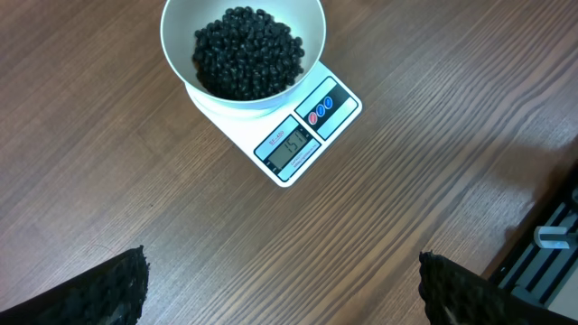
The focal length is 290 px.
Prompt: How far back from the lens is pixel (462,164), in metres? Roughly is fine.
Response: 0.39 metres

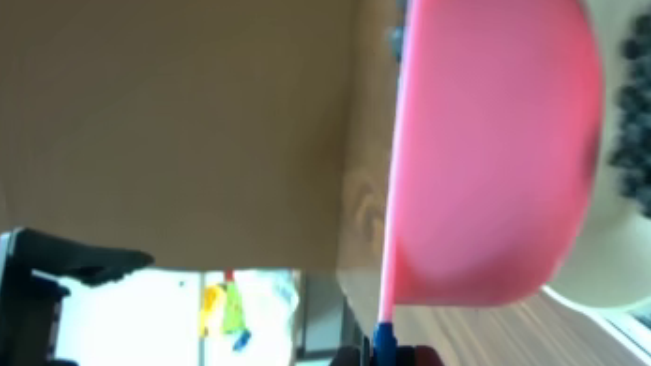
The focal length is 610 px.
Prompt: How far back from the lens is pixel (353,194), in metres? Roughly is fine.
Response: 0.98 metres

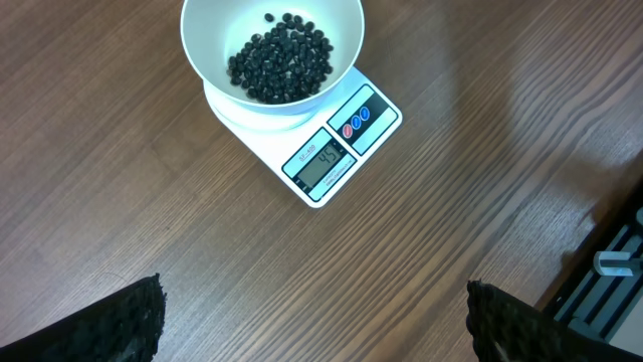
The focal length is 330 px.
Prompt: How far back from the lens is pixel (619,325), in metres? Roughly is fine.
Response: 0.36 metres

